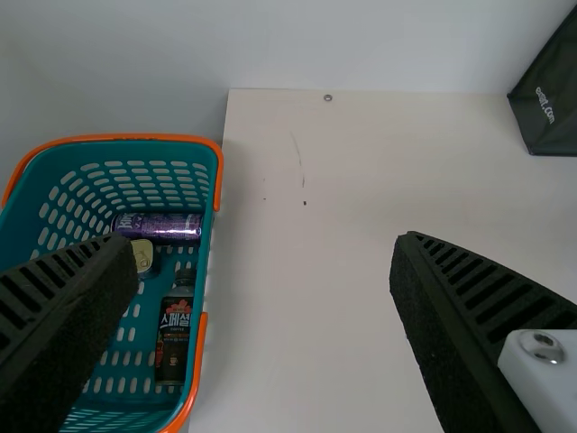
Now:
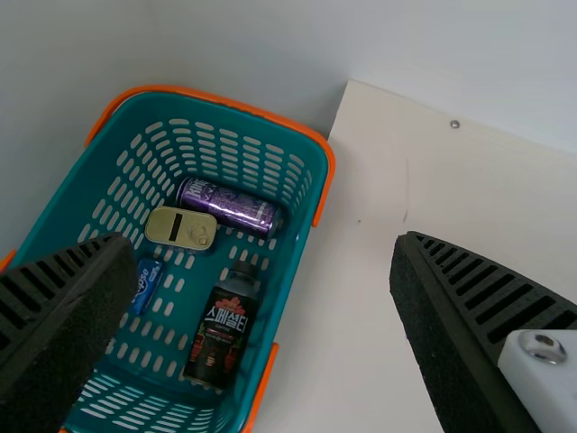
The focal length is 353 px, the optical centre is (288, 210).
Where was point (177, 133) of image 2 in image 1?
[92, 178]
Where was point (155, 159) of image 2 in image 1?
[80, 205]
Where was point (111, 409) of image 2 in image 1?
[86, 426]
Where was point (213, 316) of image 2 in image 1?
[166, 322]
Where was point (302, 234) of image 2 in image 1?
[206, 220]
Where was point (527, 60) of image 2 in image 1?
[353, 29]
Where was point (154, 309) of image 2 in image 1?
[118, 339]
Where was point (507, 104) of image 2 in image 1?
[358, 68]
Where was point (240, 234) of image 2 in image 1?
[180, 249]
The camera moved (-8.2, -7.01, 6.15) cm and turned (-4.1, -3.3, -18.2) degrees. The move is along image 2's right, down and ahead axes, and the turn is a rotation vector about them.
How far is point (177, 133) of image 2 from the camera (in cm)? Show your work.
Same point in image 1: (92, 178)
Lens distortion: small
Without the rotation = (92, 178) rotated by (4.1, 3.3, 18.2) degrees = (138, 98)
Parallax in x = 138 - 177 = -39 px
Pixels from centre = 138 - 288 = -150 px
Depth = (focal length × move right - pixels from centre × move ahead) / parallax = (353 × (-8.2) - (-150) × 6.15) / (-39) = (-2894.6 - (-922.5)) / (-39) = -1972.1 / (-39) = 50.6 cm
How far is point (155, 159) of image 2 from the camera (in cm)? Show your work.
Same point in image 1: (80, 205)
Lens distortion: small
Without the rotation = (80, 205) rotated by (4.1, 3.3, 18.2) degrees = (120, 120)
Parallax in y = 120 - 159 = -39 px
Pixels from centre = 120 - 210 = -90 px
Depth = (focal length × move down - pixels from centre × move ahead) / parallax = (353 × (-7.01) - (-90) × 6.15) / (-39) = (-2474.53 - (-553.5)) / (-39) = -1921.03 / (-39) = 49.3 cm
